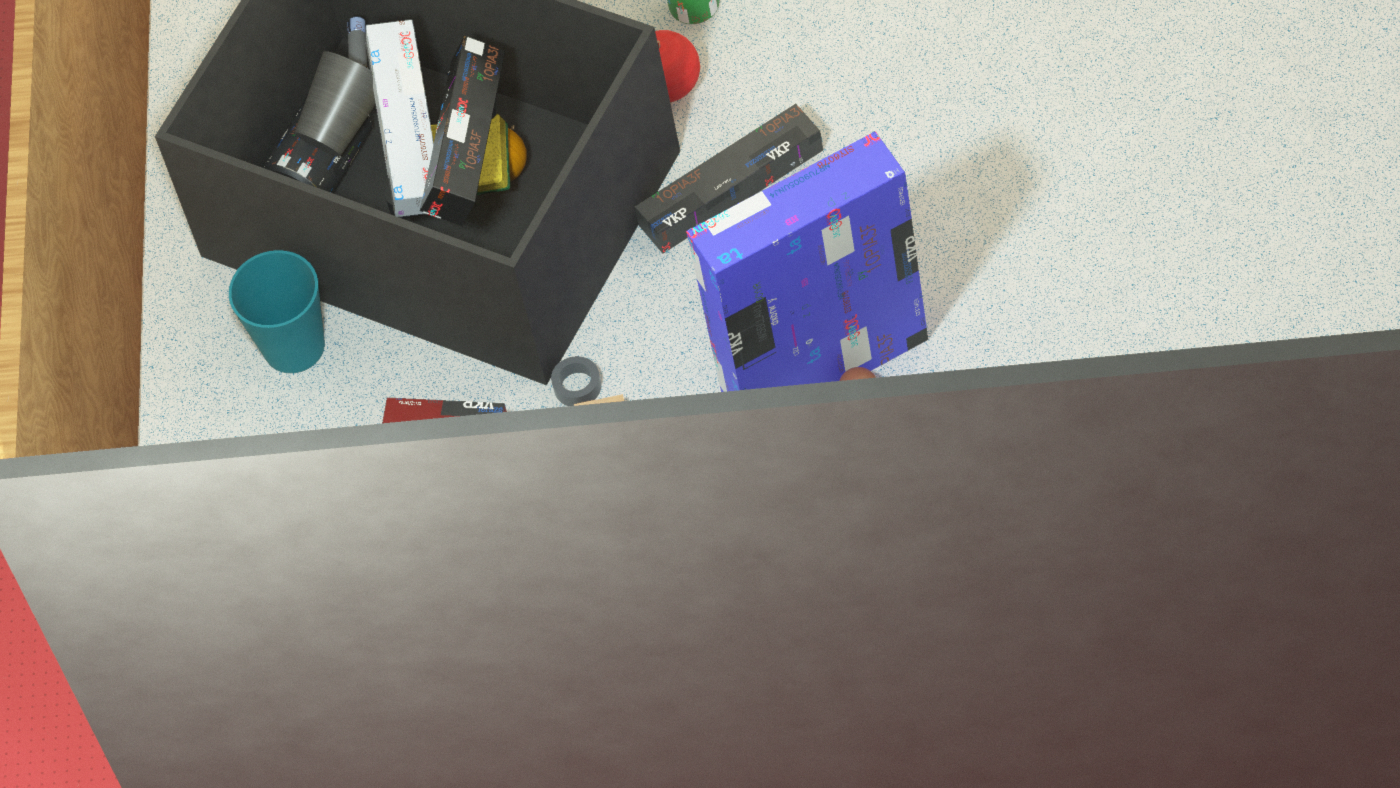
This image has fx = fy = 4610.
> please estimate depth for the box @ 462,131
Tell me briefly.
4.50 metres, roughly.
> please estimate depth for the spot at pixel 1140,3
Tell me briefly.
4.72 metres, roughly.
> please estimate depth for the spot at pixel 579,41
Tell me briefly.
4.58 metres, roughly.
